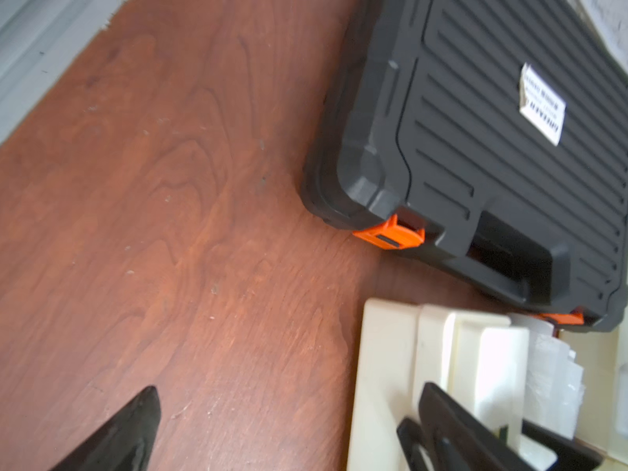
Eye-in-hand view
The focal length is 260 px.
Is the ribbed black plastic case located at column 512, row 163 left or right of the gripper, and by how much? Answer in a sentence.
The side-to-side move that centers the gripper on the ribbed black plastic case located at column 512, row 163 is 17.5 cm right.
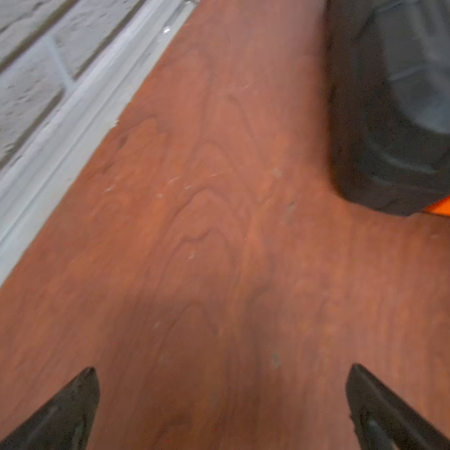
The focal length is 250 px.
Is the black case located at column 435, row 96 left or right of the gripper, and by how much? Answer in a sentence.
The side-to-side move that centers the gripper on the black case located at column 435, row 96 is 9.2 cm right.
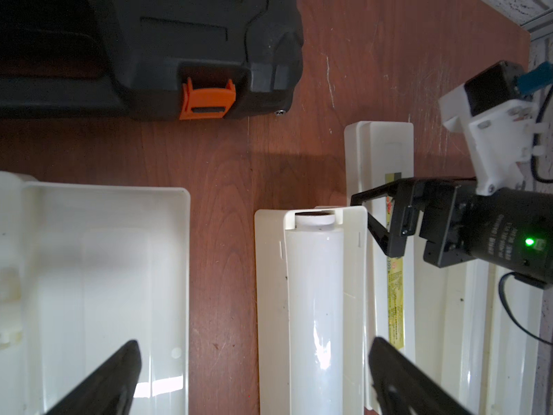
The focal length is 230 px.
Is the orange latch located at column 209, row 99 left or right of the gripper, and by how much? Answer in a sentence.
The side-to-side move that centers the gripper on the orange latch located at column 209, row 99 is 3.2 cm left.
